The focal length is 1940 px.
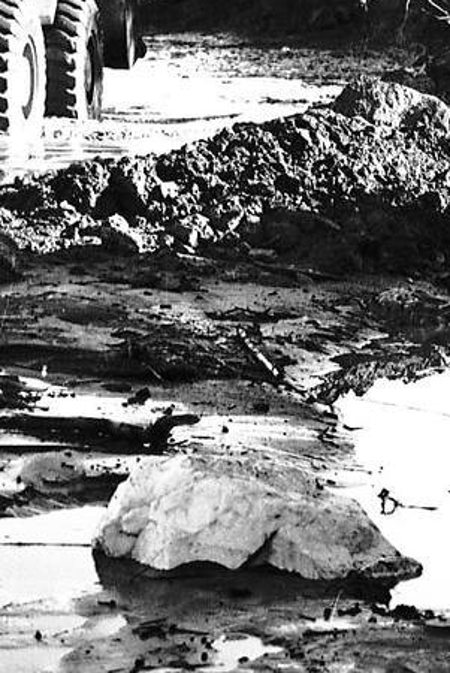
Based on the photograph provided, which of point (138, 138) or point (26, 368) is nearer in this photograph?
point (26, 368)

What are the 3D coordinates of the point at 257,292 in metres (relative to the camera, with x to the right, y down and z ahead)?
(0.18, -0.24, 10.57)

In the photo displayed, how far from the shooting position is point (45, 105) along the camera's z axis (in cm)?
1874

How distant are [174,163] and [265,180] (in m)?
0.63

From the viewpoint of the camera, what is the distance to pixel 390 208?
12.6m

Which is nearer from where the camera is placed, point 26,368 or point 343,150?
point 26,368

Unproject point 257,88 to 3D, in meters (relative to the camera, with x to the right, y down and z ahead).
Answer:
(0.43, -3.23, 25.45)

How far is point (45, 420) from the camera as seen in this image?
7.29 meters

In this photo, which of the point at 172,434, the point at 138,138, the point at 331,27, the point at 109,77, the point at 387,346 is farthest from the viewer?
the point at 331,27

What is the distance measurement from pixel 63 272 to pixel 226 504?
17.1ft

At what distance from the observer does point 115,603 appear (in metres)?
5.28

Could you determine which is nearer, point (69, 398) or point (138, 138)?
point (69, 398)

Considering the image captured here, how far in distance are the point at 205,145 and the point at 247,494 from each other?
7.68 meters

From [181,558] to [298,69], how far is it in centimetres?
2514

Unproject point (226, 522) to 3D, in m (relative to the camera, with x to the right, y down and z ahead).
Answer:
(0.00, 0.53, 5.50)

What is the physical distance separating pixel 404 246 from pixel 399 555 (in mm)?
6446

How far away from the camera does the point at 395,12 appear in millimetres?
37938

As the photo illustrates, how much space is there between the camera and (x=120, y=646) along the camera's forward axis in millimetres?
4936

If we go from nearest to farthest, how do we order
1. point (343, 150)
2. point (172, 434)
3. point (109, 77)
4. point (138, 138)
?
point (172, 434), point (343, 150), point (138, 138), point (109, 77)

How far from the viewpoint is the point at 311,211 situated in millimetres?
12423

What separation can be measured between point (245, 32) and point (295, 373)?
33707 mm

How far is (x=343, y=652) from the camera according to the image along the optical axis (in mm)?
4914

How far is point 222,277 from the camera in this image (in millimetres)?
10852
